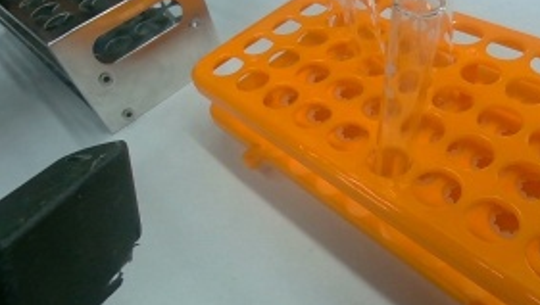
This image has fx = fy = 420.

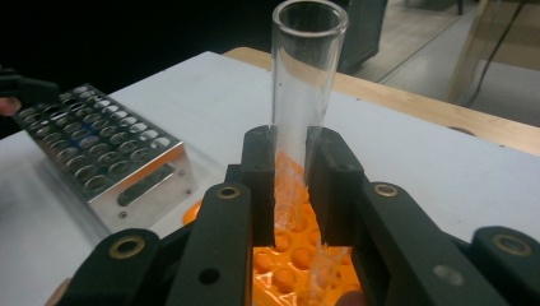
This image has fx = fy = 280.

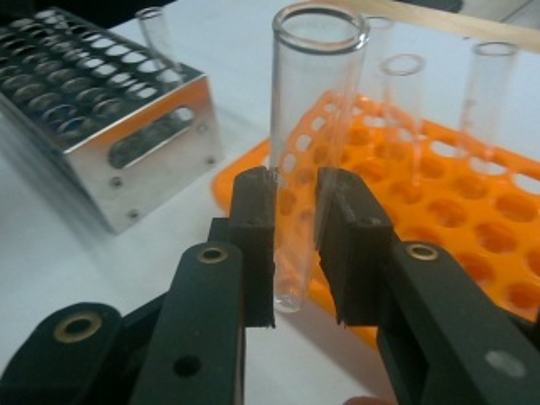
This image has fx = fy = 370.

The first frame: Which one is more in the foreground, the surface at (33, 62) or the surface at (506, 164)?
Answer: The surface at (506, 164).
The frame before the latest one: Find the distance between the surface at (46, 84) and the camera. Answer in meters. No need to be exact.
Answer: Roughly 0.29 m.
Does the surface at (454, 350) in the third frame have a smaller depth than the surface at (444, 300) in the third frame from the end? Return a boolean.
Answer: True
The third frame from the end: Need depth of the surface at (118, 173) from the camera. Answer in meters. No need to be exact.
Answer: Roughly 0.08 m.
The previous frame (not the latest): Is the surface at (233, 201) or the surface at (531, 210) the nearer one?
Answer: The surface at (233, 201).
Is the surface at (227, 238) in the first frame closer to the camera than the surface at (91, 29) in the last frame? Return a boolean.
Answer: True
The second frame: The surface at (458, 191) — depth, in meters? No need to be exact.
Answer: Roughly 0.30 m.
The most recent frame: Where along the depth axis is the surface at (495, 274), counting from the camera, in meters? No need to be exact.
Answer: Roughly 0.15 m.
